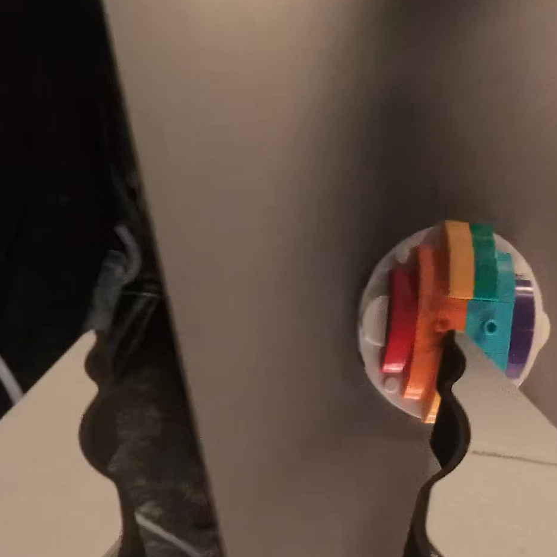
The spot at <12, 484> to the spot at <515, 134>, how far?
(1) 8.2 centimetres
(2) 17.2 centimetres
2
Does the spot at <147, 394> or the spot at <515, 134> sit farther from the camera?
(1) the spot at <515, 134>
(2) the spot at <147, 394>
2
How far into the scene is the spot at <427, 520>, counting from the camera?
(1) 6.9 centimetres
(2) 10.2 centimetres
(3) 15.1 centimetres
1
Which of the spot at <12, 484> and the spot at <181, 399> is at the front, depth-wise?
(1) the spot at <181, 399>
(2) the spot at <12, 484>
2
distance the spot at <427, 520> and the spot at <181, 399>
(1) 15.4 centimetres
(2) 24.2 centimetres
2
